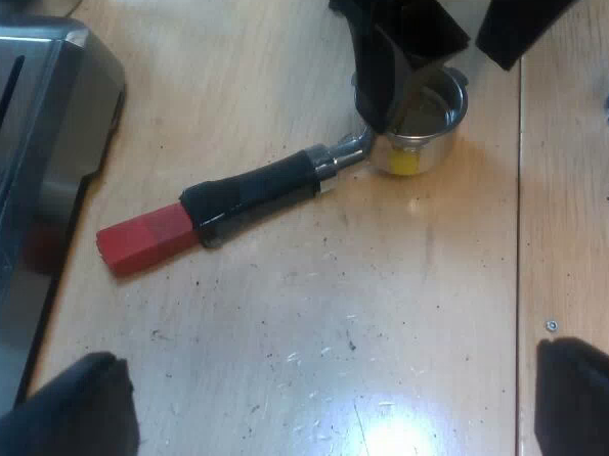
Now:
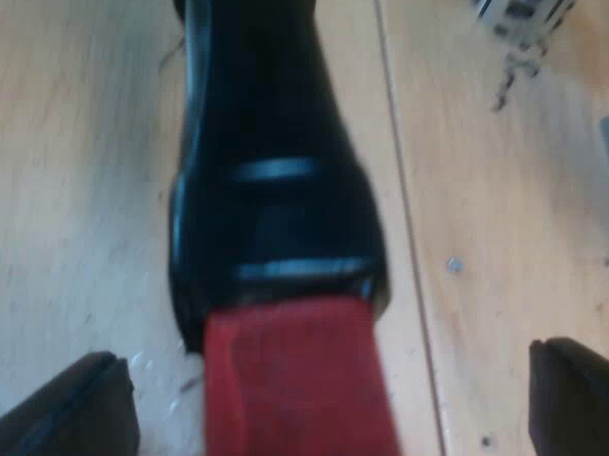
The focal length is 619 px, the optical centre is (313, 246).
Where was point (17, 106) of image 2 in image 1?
[236, 166]
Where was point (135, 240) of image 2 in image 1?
[302, 270]
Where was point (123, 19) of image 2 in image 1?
[316, 108]
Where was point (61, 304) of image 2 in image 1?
[247, 307]
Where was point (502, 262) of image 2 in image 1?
[596, 329]
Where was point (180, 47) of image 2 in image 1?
[355, 131]
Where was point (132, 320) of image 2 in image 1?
[292, 327]
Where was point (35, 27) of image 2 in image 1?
[255, 109]
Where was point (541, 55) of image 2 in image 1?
out of view
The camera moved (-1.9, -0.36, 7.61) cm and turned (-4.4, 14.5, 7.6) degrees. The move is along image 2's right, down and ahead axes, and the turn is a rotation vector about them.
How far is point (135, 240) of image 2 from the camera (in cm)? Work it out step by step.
Same point in image 1: (302, 270)
Lens distortion: small
Corrected for the turn = (302, 270) rotated by (4.4, -14.5, -7.6) degrees = (142, 234)
Shift in x = 142 - 135 = 7 px, too small to triangulate
Estimated depth ~ 24.5 cm
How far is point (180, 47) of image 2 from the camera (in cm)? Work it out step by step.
Same point in image 1: (355, 131)
Lens distortion: small
Corrected for the turn = (355, 131) rotated by (4.4, -14.5, -7.6) degrees = (177, 84)
Shift in y = 84 - 47 = 37 px
Pixels from centre = 84 - 246 = -162 px
Depth = (focal length * move down - pixels from centre * move ahead) / shift = (619 * (-0.36) - (-162) * 7.61) / 37 = (-222.84 - (-1232.82)) / 37 = 1009.98 / 37 = 27.3 cm
